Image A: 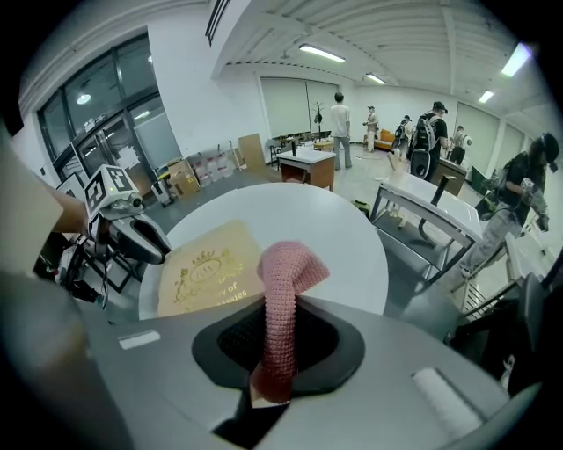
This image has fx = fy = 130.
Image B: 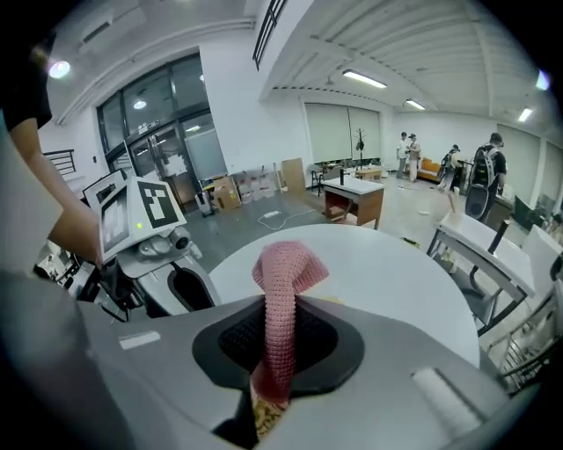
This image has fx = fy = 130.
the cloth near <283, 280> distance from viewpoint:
8 cm
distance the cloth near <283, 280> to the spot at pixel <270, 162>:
374 cm
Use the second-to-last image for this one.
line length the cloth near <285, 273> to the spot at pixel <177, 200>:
330 cm
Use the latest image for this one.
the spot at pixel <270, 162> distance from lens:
333 cm
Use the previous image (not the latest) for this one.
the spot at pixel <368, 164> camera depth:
302 cm
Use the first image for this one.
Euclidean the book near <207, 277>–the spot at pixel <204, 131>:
377 cm
